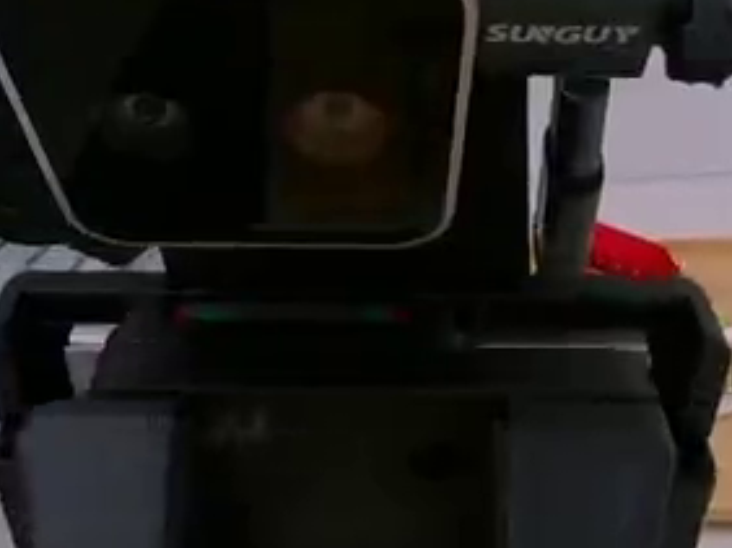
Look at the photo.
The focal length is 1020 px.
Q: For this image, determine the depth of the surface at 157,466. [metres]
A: 0.117
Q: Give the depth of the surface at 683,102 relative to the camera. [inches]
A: 30.5
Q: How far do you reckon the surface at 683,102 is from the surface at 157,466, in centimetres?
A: 72.3
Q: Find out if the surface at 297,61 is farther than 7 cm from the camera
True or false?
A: true
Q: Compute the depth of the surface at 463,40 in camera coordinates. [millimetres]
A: 91
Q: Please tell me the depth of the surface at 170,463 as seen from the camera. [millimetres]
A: 117
